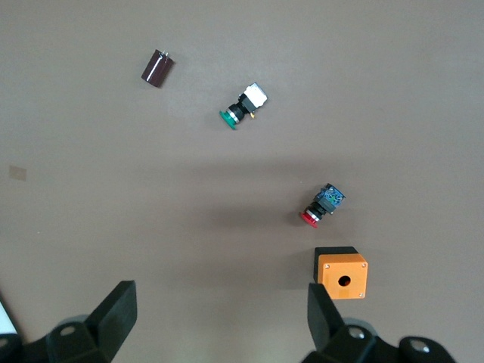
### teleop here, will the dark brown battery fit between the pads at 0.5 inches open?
No

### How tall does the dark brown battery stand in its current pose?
Its top is 1.0 inches up.

